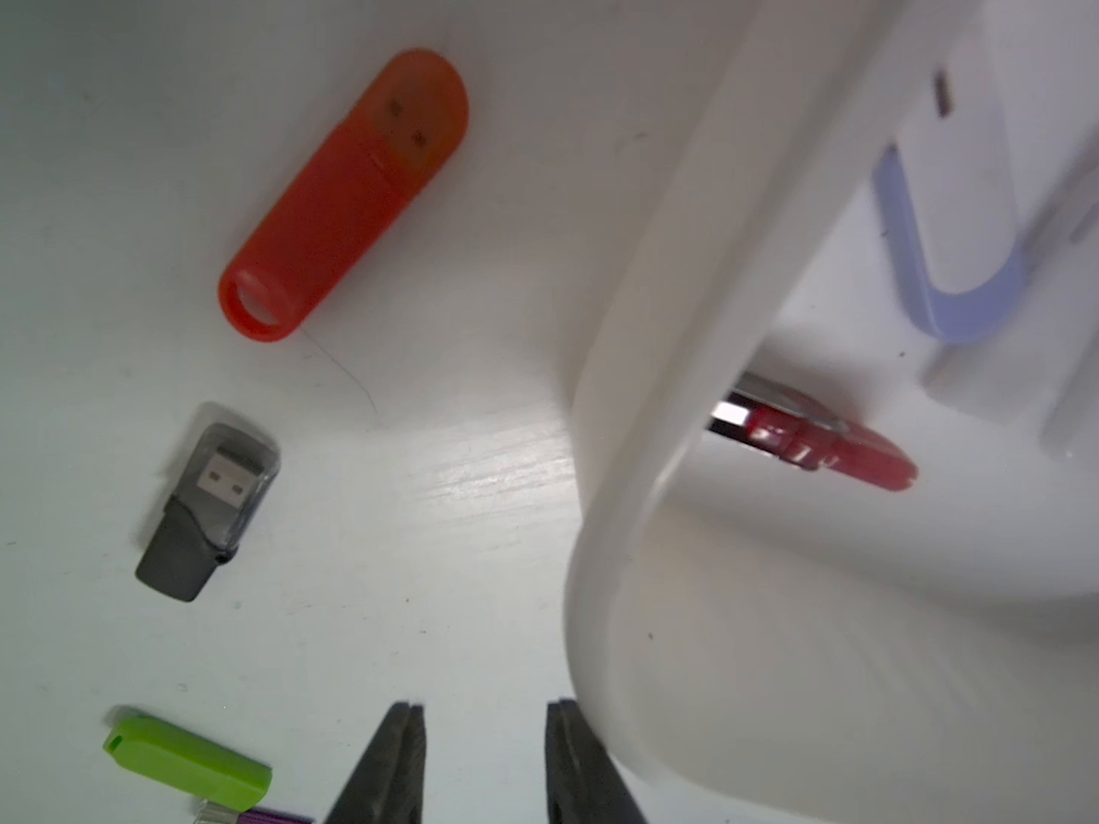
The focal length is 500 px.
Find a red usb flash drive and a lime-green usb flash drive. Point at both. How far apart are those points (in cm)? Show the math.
Red usb flash drive: pixel (380, 156), depth ~ 9.1 cm
Lime-green usb flash drive: pixel (156, 749), depth ~ 17.5 cm
Offset in the image plane ~ 17.8 cm
Depth offset = 17.5 - 9.1 = 8.4 cm
Total distance = sqrt(offset in the image plane**2 + depth offset**2) = sqrt(17.8**2 + 8.4**2) = 19.7 cm
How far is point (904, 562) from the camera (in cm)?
14.9
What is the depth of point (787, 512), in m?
0.14
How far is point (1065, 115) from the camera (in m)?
0.10
